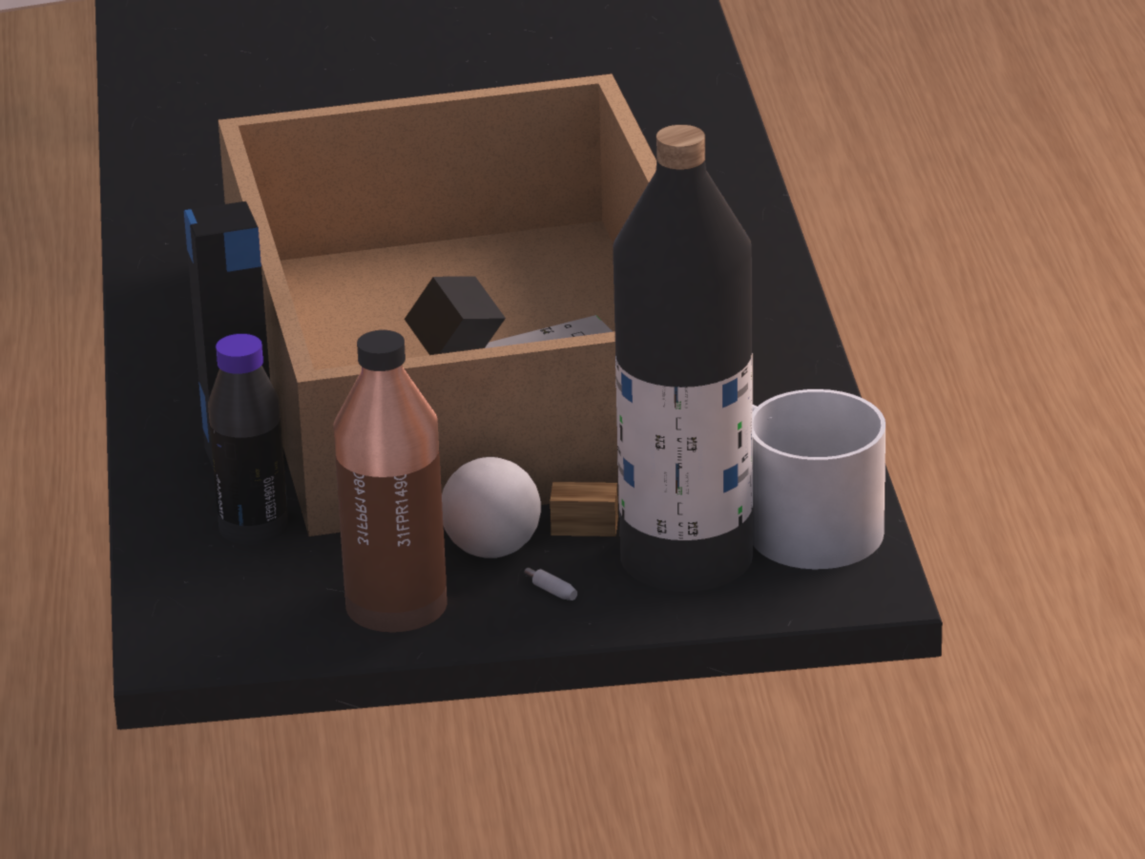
1. Estimate the distance that separates the mug at 818,478 and the block at 454,316.
About 0.33 m
2. Which is farther from the spot the photo was taken from, the mug at 818,478 or pixel 452,141?
Pixel 452,141
3. Not the pixel distance, the real one: how far is the plug at 551,584 from the bottle at 389,493?
About 0.14 m
4. Estimate how far pixel 48,191 lies from pixel 768,438 in the physical scene.
About 2.29 m
5. Could you check if pixel 768,438 is closer to the camera than 5 m? Write 1 for yes and 0 for no.
1
6. Along the optical axis, what's the offset from the plug at 551,584 to pixel 48,191?
About 2.20 m
